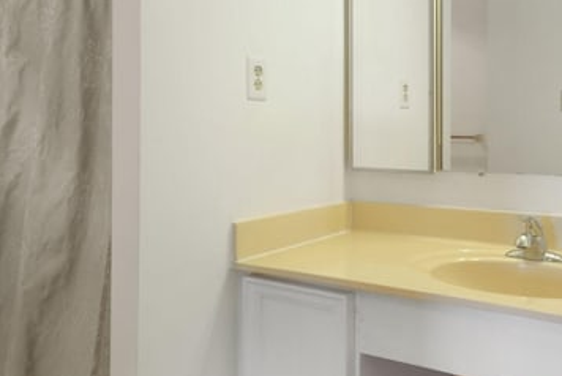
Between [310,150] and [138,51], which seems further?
[310,150]

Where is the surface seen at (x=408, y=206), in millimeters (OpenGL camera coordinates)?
(428, -60, -1673)

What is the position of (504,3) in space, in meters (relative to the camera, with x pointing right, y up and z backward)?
(0.68, 0.56, -1.42)

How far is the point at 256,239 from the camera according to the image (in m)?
1.46

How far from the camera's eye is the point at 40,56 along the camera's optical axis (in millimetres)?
1681

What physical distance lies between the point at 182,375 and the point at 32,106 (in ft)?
3.16

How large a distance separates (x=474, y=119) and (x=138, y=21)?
1010mm

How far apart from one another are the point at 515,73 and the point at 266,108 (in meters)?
0.76

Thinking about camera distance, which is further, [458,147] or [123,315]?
[458,147]

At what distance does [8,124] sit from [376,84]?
3.92ft

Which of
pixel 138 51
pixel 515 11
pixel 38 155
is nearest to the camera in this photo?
pixel 138 51

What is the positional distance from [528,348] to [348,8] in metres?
1.22

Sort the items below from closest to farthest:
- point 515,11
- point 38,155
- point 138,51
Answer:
point 138,51 → point 515,11 → point 38,155

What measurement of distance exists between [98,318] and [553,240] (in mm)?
1293

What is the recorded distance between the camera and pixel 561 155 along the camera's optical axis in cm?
136

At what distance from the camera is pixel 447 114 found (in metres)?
1.59

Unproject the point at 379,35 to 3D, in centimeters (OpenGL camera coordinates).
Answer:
(34, 52, -167)

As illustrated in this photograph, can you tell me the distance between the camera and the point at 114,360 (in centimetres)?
130

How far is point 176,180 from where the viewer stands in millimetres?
1278

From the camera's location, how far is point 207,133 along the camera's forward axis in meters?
1.34

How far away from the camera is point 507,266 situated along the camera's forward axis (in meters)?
1.35

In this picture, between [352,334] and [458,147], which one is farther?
[458,147]

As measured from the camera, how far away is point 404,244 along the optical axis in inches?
61.2
